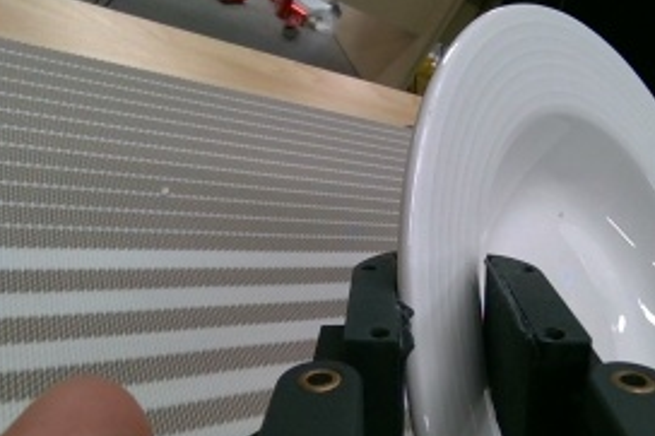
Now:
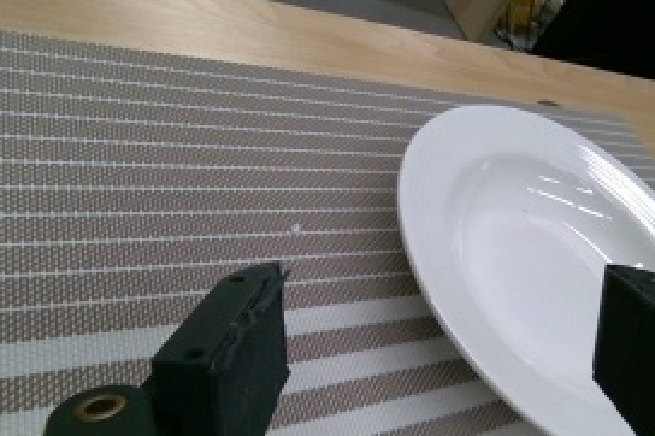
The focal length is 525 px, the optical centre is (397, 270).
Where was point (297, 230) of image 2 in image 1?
[167, 194]
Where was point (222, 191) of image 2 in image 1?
[99, 158]
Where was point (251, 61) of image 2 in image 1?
[138, 66]
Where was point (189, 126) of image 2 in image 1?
[72, 107]
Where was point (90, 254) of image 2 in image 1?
out of view
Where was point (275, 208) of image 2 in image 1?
[148, 176]
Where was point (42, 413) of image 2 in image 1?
out of view
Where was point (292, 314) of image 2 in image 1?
[155, 255]
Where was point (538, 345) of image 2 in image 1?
hidden
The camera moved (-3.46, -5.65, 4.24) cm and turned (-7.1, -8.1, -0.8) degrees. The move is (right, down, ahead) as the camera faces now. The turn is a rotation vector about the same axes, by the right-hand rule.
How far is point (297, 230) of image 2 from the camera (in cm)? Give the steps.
In image 1: (167, 194)
Lens distortion: small
Without the rotation = (167, 194) rotated by (7.1, 8.1, 0.8) degrees = (248, 129)
Parallax in y = 129 - 230 = -101 px
Pixels from centre = 129 - 270 = -141 px
Depth = (focal length * move down - pixels from centre * move ahead) / parallax = (525 * (-5.65) - (-141) * 4.24) / (-101) = (-2966.25 - (-597.84)) / (-101) = -2368.41 / (-101) = 23.4 cm
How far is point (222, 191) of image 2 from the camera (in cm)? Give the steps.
In image 1: (99, 158)
Lens distortion: small
Without the rotation = (99, 158) rotated by (7.1, 8.1, 0.8) degrees = (184, 94)
Parallax in y = 94 - 191 = -97 px
Pixels from centre = 94 - 270 = -176 px
Depth = (focal length * move down - pixels from centre * move ahead) / parallax = (525 * (-5.65) - (-176) * 4.24) / (-97) = (-2966.25 - (-746.24)) / (-97) = -2220.01 / (-97) = 22.9 cm
